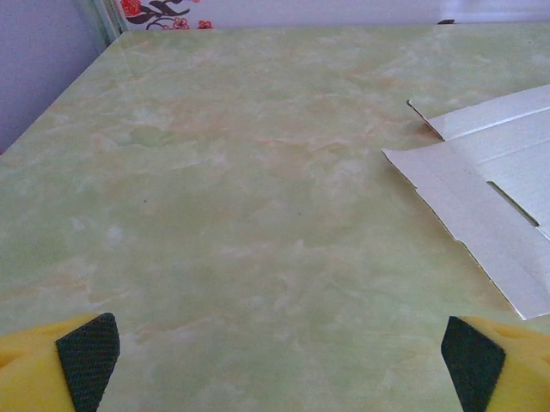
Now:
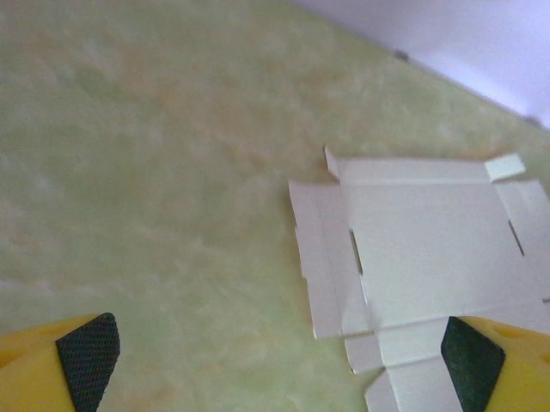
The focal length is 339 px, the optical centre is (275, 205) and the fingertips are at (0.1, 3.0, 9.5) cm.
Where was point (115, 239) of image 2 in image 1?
[200, 268]
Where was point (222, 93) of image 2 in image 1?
[274, 106]
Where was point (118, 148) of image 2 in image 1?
[183, 181]
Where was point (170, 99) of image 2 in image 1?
[224, 126]
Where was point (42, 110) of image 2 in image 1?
[106, 172]
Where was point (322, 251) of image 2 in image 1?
[465, 212]
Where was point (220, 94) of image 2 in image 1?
[273, 108]
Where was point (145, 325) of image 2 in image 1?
[264, 363]
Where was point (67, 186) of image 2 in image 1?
[139, 229]
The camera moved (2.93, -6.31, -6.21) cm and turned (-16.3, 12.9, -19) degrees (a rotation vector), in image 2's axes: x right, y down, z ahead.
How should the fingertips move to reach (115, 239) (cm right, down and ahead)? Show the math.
In image 1: (200, 268)
Lens distortion: small
Without the rotation = (200, 268) rotated by (16.3, -12.9, 19) degrees = (114, 130)
Parallax in y = 130 - 239 = -109 px
Pixels from centre = 130 - 205 = -75 px
Depth = (focal length * move down - pixels from centre * move ahead) / parallax = (339 * (-6.31) - (-75) * (-6.21)) / (-109) = (-2139.09 - 465.75) / (-109) = -2604.84 / (-109) = 23.9 cm
Right of the camera = (x - centre x) * depth / focal length = (115 - 275) * 23.9 / 339 = -11.3 cm
Down from the camera = (y - centre y) * depth / focal length = (239 - 205) * 23.9 / 339 = 2.4 cm
From the fingertips = (right, down, depth) - fingertips = (-11.3, 2.4, 23.9) - (0.1, 3.0, 9.5) = (-11.4, -0.6, 14.4) cm
If I closed now, would that point be between the fingertips? no
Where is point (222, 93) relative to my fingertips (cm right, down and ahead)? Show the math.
In image 1: (274, 106)
Lens distortion: small
Without the rotation = (274, 106) rotated by (16.3, -12.9, 19) degrees = (247, -20)
Parallax in y = -20 - 93 = -113 px
Pixels from centre = -20 - 205 = -225 px
Depth = (focal length * move down - pixels from centre * move ahead) / parallax = (339 * (-6.31) - (-225) * (-6.21)) / (-113) = (-2139.09 - 1397.25) / (-113) = -3536.34 / (-113) = 31.3 cm
Right of the camera ≈ -4.9 cm
Down from the camera ≈ -10.5 cm
From the fingertips = (right, down, depth) - fingertips = (-4.9, -10.5, 31.3) - (0.1, 3.0, 9.5) = (-5.0, -13.5, 21.8) cm
If I closed now, would that point be between the fingertips? no
